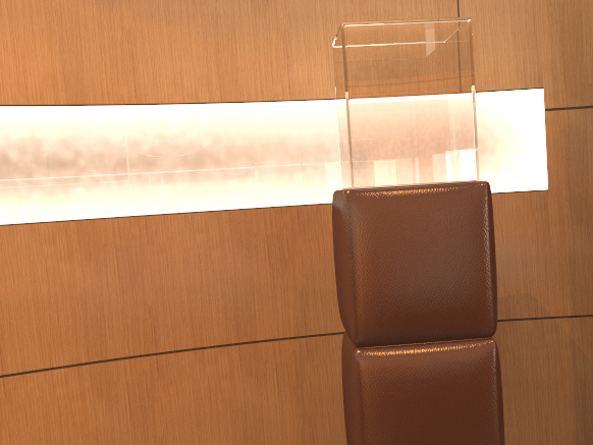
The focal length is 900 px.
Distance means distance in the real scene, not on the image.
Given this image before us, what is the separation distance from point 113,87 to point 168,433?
4.23 ft

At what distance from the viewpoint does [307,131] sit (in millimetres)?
3531

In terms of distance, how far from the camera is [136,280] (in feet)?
11.0

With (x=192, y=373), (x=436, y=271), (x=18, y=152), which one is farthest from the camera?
(x=192, y=373)

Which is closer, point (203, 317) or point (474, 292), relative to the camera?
point (474, 292)

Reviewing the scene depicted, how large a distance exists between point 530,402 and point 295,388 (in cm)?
96

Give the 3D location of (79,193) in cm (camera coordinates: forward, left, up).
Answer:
(329, 76, 10)

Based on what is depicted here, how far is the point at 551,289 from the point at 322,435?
1088 mm

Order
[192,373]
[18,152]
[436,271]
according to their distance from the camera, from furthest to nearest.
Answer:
[192,373], [18,152], [436,271]

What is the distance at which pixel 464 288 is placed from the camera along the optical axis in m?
2.73

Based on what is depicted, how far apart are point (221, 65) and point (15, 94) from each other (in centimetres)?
74

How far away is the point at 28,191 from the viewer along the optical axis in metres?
3.21

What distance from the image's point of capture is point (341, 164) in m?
3.07

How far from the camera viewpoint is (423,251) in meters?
2.72

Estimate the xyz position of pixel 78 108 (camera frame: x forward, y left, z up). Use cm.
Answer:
(329, 77, 40)

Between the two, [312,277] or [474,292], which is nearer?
[474,292]

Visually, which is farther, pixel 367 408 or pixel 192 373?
pixel 192 373

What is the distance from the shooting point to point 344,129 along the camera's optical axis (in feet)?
9.37

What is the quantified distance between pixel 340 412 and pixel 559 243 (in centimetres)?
111

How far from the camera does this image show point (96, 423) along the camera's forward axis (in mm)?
3306

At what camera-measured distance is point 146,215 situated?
11.1ft

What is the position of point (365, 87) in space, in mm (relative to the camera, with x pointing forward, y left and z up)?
(2751, -210, 410)

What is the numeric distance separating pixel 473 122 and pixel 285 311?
116 cm
